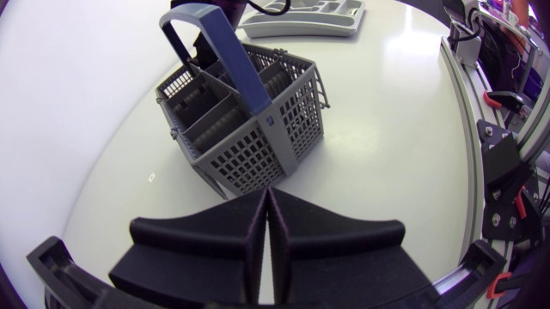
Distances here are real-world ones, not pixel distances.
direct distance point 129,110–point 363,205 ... 29.3 inches
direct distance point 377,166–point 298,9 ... 24.4 inches
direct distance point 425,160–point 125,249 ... 20.1 inches
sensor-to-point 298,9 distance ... 22.8 inches
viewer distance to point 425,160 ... 7.5 inches
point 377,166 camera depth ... 8.5 inches
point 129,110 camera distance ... 22.7 inches
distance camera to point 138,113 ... 20.9 inches
